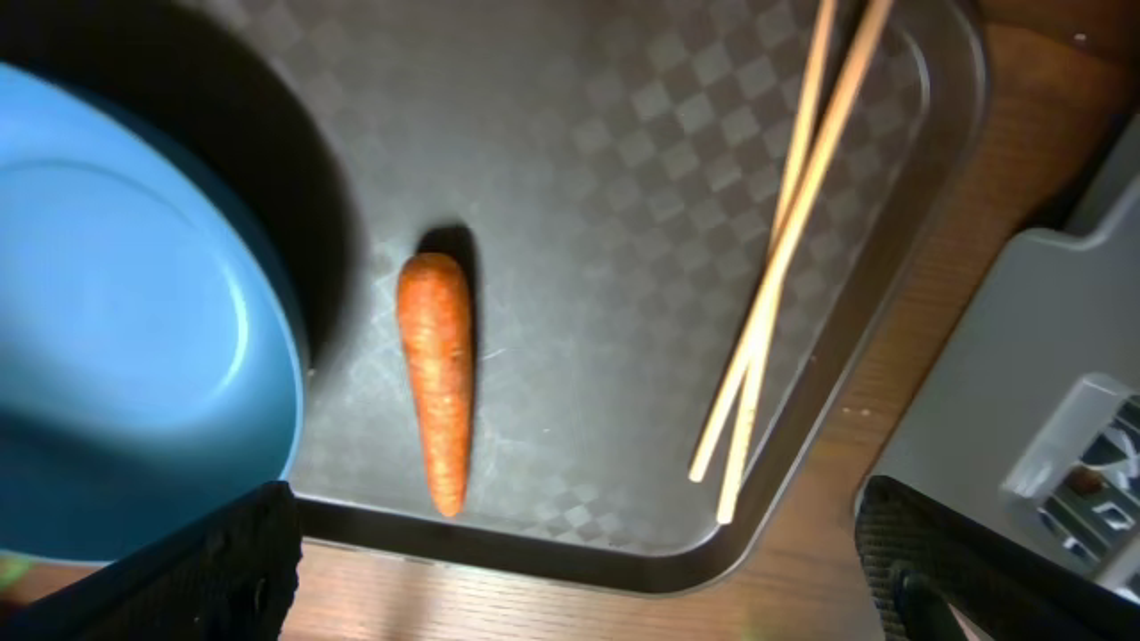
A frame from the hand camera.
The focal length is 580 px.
- For grasp planning: is the width of the carrot less than 0.4 inches? Reply YES or NO.
- NO
- In the camera view, which way is the carrot from the small light-blue bowl at (155, 358): left or right?
- right
